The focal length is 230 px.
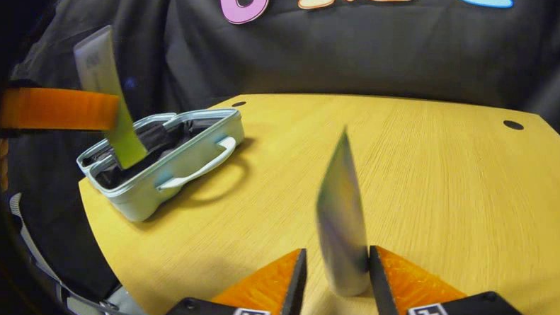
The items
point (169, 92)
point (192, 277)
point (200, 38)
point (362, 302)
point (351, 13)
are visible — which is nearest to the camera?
point (362, 302)

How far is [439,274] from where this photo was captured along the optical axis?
149mm

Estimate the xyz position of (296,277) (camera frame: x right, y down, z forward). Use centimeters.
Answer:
(0.5, 7.4, 10.8)

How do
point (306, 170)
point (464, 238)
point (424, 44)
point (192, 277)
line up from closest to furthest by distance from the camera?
point (464, 238) < point (192, 277) < point (306, 170) < point (424, 44)

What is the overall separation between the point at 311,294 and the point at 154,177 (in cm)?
28.3

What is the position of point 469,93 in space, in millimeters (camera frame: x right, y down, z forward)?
(550, -224, 474)

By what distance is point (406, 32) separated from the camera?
488 millimetres

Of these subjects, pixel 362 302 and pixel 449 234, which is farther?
pixel 449 234

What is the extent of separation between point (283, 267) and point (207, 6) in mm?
1110

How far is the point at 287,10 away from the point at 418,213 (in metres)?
0.773

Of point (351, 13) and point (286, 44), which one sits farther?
point (286, 44)

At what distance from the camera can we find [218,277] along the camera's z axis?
213 mm

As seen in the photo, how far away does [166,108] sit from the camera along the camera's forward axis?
44.82 inches

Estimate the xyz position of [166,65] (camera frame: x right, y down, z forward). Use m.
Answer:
(-0.675, -0.562, 1.070)

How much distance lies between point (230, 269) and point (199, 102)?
42.36 inches

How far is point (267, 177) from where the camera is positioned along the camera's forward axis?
372 mm

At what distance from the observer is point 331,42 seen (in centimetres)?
62.2

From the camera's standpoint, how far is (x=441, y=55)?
466 millimetres

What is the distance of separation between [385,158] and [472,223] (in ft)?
0.624

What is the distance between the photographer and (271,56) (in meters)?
0.756

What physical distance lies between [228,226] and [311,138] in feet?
0.889

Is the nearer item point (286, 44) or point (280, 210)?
point (280, 210)

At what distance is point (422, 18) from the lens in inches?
17.20
